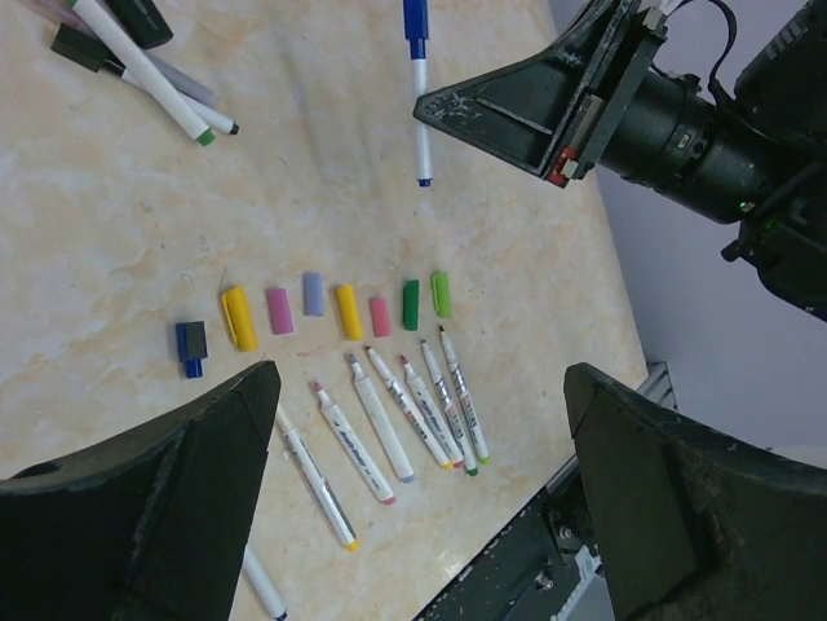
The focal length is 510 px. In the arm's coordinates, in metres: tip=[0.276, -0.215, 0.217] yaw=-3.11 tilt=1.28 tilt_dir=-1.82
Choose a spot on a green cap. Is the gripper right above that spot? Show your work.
Green cap: pixel (441, 290)
Spot straight below the gripper: (191, 418)
Offset right in the image ≈ 0.200 m
Offset up in the image ≈ 0.125 m
Image right, in the arm's axes = (cos(yaw), sin(yaw)) = (cos(-3.11), sin(-3.11)) = (-1.000, -0.032)
Image up, in the arm's axes = (-sin(yaw), cos(yaw)) = (0.032, -1.000)
Move = offset right * image right + offset up * image up = 0.200 * (-1.000, -0.032) + 0.125 * (0.032, -1.000) = (-0.196, -0.131) m
Target = tip + move = (0.276, -0.215) + (-0.196, -0.131) = (0.080, -0.346) m
Distance to move = sqrt((-0.196)^2 + (-0.131)^2) = 0.236 m
Lined up (within 0.02 m)? 0.236 >= 0.02, so no
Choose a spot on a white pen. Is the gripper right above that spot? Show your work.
White pen: pixel (403, 400)
Spot straight below the gripper: (191, 418)
Offset right in the image ≈ 0.162 m
Offset up in the image ≈ 0.024 m
Image right, in the arm's axes = (cos(yaw), sin(yaw)) = (cos(-3.11), sin(-3.11)) = (-1.000, -0.032)
Image up, in the arm's axes = (-sin(yaw), cos(yaw)) = (0.032, -1.000)
Move = offset right * image right + offset up * image up = 0.162 * (-1.000, -0.032) + 0.024 * (0.032, -1.000) = (-0.161, -0.029) m
Target = tip + move = (0.276, -0.215) + (-0.161, -0.029) = (0.115, -0.244) m
Distance to move = sqrt((-0.161)^2 + (-0.029)^2) = 0.164 m
Lined up (within 0.02 m)? 0.164 >= 0.02, so no
